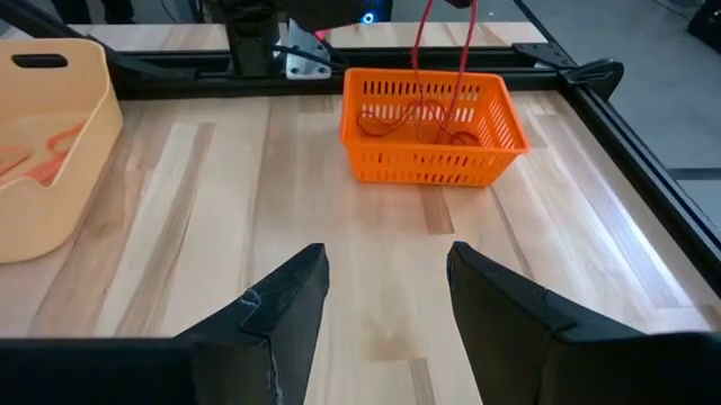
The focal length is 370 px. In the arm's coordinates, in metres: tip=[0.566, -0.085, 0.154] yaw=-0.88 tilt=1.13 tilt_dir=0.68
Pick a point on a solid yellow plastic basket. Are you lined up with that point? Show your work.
Solid yellow plastic basket: pixel (51, 158)
Spot straight below the gripper: below the image
Gap right in the image: about -0.291 m
Gap up in the image: about 0.200 m
Image right, in the arm's axes = (cos(yaw), sin(yaw)) = (cos(-0.88), sin(-0.88)) = (0.637, -0.771)
Image up, in the arm's axes = (-sin(yaw), cos(yaw)) = (0.771, 0.637)
Move = gap right * image right + gap up * image up = -0.291 * (0.637, -0.771) + 0.200 * (0.771, 0.637) = (-0.031, 0.352) m
Goal = tip + move = (0.566, -0.085) + (-0.031, 0.352) = (0.535, 0.267) m
Distance to move = sqrt((-0.031)^2 + 0.352^2) = 0.353 m
Lined up (within 0.02 m)? 0.353 >= 0.02, so no
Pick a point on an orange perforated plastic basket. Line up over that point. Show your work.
Orange perforated plastic basket: pixel (434, 127)
Spot straight below the gripper: below the image
Gap right in the image: about 0.074 m
Gap up in the image: about 0.263 m
Image right, in the arm's axes = (cos(yaw), sin(yaw)) = (cos(-0.88), sin(-0.88)) = (0.637, -0.771)
Image up, in the arm's axes = (-sin(yaw), cos(yaw)) = (0.771, 0.637)
Move = gap right * image right + gap up * image up = 0.074 * (0.637, -0.771) + 0.263 * (0.771, 0.637) = (0.250, 0.110) m
Goal = tip + move = (0.566, -0.085) + (0.250, 0.110) = (0.816, 0.025) m
Distance to move = sqrt(0.250^2 + 0.110^2) = 0.273 m
Already lined up (within 0.02 m)? 0.273 >= 0.02, so no
